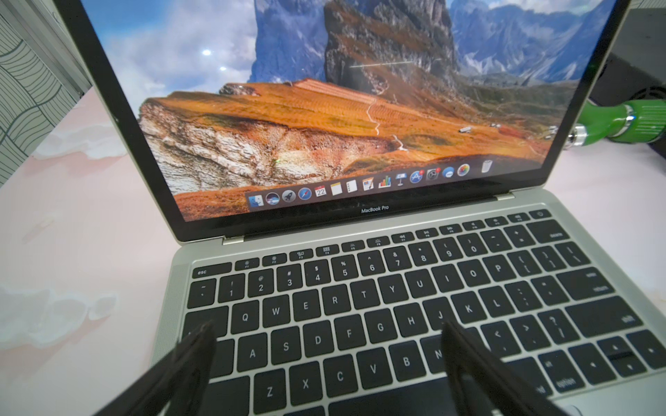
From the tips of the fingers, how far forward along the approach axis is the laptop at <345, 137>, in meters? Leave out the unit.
0.090
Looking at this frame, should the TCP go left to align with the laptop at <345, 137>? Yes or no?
No
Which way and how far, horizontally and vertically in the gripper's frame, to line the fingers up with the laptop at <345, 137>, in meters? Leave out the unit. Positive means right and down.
(0.011, -0.055)
